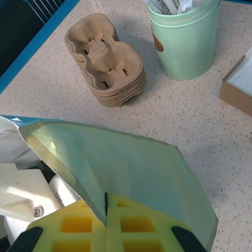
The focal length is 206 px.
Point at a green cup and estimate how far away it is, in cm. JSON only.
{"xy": [183, 39], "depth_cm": 31.8}
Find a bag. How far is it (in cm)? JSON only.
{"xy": [139, 168], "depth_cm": 12.1}
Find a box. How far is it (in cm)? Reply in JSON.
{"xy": [249, 92], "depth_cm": 31.0}
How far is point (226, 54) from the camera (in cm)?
39.9
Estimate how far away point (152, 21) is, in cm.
32.4
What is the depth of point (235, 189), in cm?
31.0
